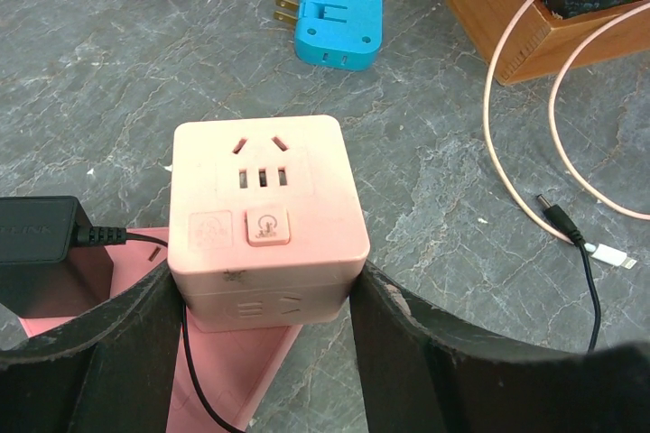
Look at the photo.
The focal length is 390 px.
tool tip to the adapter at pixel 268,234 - 4.0 cm
